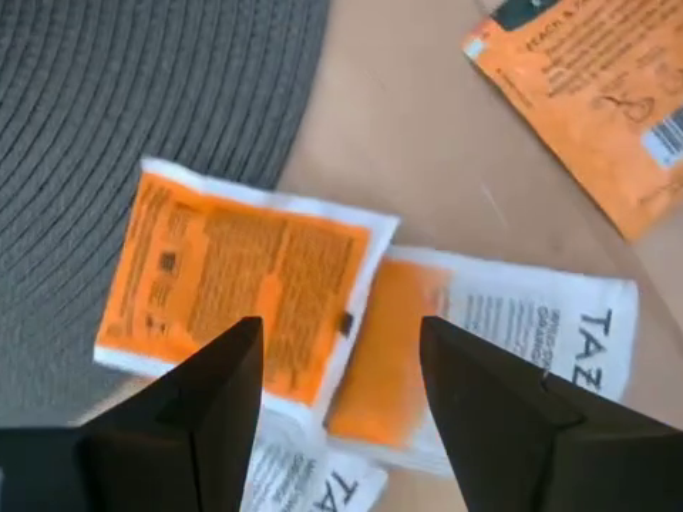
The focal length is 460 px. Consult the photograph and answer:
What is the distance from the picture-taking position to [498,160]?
14.1 cm

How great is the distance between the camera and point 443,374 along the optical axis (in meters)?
0.094

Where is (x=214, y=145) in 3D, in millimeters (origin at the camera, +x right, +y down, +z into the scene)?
(-40, -34, 140)

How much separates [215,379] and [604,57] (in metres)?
0.137

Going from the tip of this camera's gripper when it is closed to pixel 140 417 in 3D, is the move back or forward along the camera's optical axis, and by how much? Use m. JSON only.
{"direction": "back", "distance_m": 0.051}

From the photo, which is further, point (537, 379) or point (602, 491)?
point (537, 379)

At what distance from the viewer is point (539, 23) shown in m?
0.137

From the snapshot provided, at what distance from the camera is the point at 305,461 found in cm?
14.0

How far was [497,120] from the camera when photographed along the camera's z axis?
0.141 meters

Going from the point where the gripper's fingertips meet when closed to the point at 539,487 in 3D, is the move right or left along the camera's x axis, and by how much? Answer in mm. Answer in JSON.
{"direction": "right", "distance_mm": 26}

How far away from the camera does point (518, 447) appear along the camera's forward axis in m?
0.069

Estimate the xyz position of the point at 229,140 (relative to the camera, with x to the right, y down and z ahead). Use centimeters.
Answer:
(-3.5, -3.6, 14.0)

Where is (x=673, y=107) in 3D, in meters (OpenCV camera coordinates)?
(0.092, -0.041, 0.136)

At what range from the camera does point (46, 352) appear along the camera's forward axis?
0.468ft

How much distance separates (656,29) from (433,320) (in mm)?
107

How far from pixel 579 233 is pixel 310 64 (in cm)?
9.5

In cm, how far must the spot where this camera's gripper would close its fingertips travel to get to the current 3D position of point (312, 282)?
2.8

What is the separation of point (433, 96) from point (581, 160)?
0.152 feet

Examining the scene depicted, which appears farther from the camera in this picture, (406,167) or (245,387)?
(406,167)

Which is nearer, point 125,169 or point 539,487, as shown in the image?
point 539,487

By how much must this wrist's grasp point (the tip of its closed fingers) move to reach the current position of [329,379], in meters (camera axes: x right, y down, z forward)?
(-0.004, 0.016, 0.026)

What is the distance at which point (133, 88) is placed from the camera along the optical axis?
5.50 inches

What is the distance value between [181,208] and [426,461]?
0.106 metres

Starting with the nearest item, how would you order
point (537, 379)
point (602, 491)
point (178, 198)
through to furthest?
point (602, 491), point (537, 379), point (178, 198)

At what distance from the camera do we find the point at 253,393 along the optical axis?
0.091m

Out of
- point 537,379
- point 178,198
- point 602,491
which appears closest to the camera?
point 602,491

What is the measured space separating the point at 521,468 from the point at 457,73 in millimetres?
112
